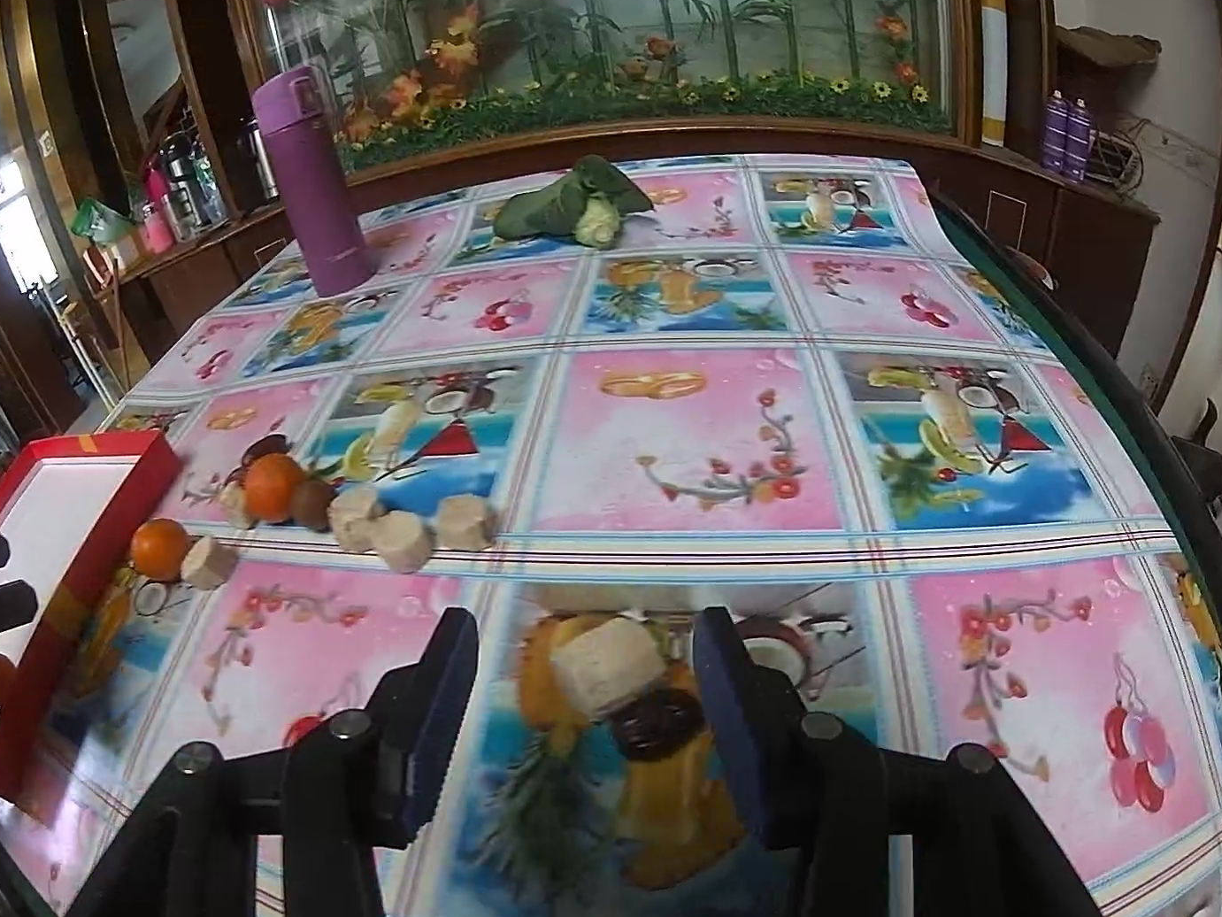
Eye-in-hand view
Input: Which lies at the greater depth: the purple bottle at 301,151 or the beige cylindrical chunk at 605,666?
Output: the purple bottle
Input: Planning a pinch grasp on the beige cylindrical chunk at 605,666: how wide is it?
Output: 0.030 metres
